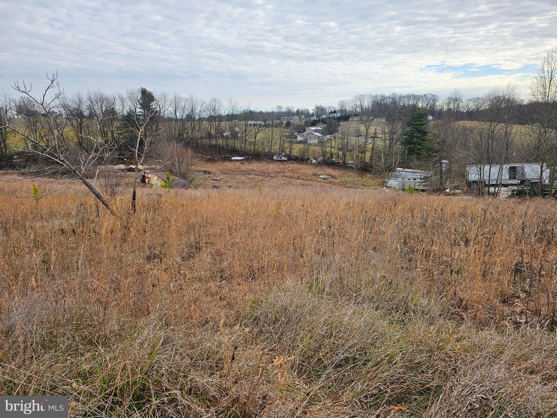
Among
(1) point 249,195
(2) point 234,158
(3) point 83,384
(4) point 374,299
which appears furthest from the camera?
(2) point 234,158

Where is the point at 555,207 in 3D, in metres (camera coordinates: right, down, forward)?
(7.15, -0.03, 7.62)

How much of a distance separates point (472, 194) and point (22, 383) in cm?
2942

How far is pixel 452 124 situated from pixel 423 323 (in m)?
56.6

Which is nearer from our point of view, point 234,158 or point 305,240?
point 305,240

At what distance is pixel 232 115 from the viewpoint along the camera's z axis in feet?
237

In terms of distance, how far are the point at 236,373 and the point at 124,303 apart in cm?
135

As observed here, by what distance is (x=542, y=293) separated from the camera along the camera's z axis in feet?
11.3

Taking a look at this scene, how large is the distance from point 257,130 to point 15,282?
68.8 meters

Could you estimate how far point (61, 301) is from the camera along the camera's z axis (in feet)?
8.25

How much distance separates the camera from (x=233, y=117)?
7231 centimetres

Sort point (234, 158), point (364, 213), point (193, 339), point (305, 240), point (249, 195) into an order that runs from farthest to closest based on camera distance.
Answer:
point (234, 158) > point (249, 195) > point (364, 213) > point (305, 240) > point (193, 339)

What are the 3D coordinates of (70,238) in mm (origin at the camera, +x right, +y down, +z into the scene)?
(-3134, 441, 4457)

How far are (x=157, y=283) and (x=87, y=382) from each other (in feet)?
4.99

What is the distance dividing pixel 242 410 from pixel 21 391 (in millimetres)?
1300

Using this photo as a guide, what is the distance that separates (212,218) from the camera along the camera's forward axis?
6.25m

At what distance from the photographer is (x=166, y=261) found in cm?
414

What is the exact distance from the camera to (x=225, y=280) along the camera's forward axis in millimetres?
3826

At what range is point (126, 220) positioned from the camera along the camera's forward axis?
5.53 meters

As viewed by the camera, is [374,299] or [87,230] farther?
[87,230]

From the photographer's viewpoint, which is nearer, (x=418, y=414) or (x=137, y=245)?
(x=418, y=414)

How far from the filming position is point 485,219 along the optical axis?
21.2ft

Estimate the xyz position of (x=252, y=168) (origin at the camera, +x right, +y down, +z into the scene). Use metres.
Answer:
(-3.91, -6.19, 44.94)
